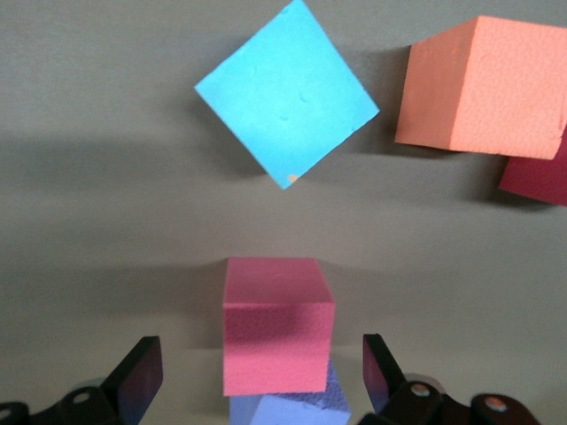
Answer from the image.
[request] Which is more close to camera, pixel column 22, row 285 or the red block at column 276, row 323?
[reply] the red block at column 276, row 323
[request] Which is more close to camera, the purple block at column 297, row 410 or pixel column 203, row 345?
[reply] the purple block at column 297, row 410
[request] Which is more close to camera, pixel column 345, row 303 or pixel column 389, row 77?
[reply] pixel column 389, row 77
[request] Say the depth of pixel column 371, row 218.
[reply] 23.6cm
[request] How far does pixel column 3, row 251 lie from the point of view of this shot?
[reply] 21.2cm
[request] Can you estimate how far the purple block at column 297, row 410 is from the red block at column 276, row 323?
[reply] 6.5cm
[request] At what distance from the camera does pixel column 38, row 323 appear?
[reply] 22.8cm
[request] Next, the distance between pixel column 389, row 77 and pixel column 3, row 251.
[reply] 26.3cm
